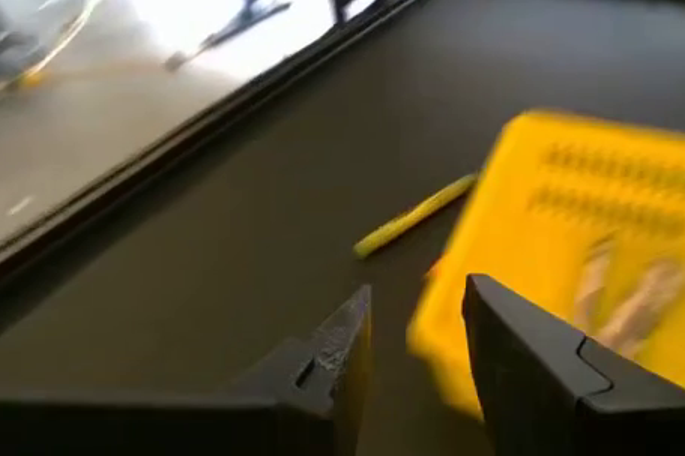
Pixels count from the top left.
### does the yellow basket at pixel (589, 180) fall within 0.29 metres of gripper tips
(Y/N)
Y

